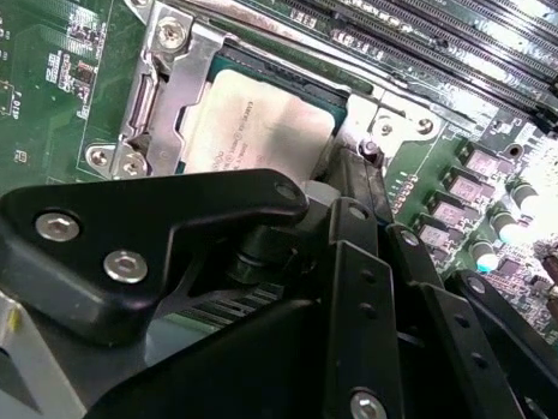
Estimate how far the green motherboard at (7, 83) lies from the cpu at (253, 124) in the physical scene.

Estimated: 8.1 cm.

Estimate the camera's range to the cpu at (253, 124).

It's 14.9 cm away.

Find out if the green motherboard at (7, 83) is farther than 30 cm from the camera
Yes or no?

No

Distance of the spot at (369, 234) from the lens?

About 11.5 cm from the camera.

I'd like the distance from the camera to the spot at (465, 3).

Around 13.1 cm.

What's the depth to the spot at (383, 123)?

That's 14.7 cm.

